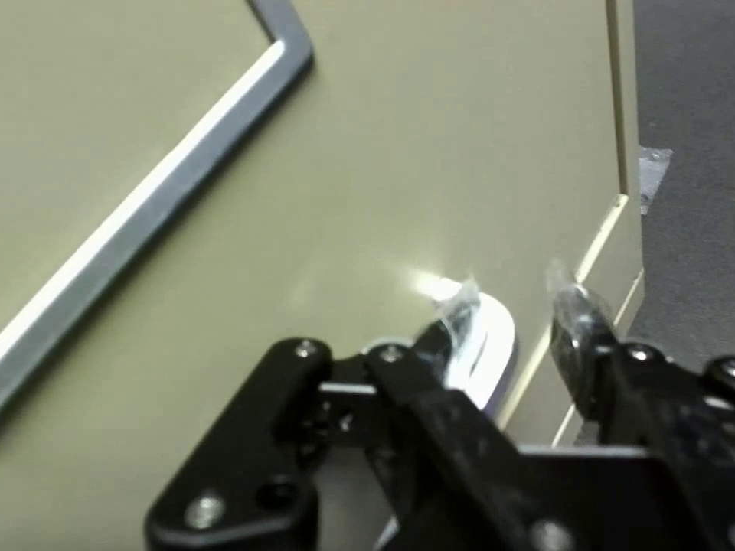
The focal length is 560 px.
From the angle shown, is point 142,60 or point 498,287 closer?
point 142,60

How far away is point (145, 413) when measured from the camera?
0.371 ft

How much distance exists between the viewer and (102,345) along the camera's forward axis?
0.342 ft

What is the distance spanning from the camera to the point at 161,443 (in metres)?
0.116

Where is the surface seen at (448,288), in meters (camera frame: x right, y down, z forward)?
(0.027, 0.004, 0.183)

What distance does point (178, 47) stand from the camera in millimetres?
100

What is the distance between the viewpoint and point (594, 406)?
0.422 feet

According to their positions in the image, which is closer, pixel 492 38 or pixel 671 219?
pixel 492 38

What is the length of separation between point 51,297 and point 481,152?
13.3 cm

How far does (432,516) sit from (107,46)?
90 mm

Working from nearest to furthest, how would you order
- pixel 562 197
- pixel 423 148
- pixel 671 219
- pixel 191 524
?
pixel 191 524 → pixel 423 148 → pixel 562 197 → pixel 671 219

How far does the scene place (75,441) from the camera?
106mm

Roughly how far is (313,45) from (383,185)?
42 millimetres

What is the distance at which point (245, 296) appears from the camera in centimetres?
12.5

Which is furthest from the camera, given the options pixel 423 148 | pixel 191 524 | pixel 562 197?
pixel 562 197

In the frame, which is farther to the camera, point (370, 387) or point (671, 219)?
point (671, 219)

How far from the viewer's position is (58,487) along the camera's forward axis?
0.105 metres

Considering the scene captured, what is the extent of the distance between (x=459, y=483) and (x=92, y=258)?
0.233 feet

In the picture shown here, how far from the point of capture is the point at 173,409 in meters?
0.117

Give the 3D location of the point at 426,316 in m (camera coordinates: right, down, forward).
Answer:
(0.019, 0.013, 0.177)

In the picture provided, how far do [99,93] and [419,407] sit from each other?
7.6 centimetres

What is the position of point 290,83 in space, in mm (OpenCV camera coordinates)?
(-16, -41, 120)

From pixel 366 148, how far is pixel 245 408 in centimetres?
7.1
